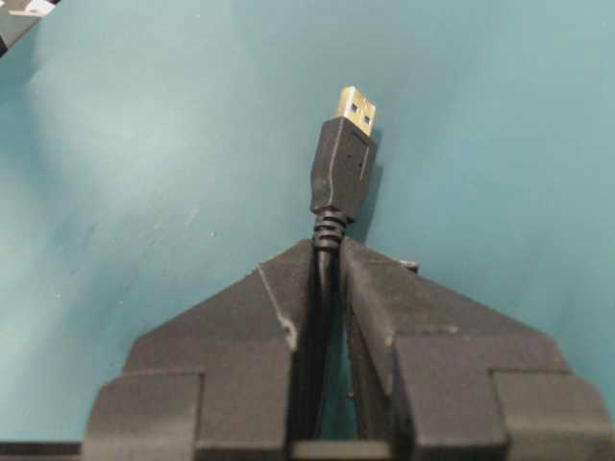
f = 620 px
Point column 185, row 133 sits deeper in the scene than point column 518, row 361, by 0.087 m.
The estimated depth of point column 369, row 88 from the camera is 0.170 m.
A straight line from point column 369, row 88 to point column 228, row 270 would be 0.064 m long.
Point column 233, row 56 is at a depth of 0.171 m.
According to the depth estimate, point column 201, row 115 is 0.164 m from the camera.
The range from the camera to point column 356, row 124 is 0.164 m.
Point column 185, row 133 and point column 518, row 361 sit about 0.112 m from each other.
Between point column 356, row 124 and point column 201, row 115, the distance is 0.041 m.
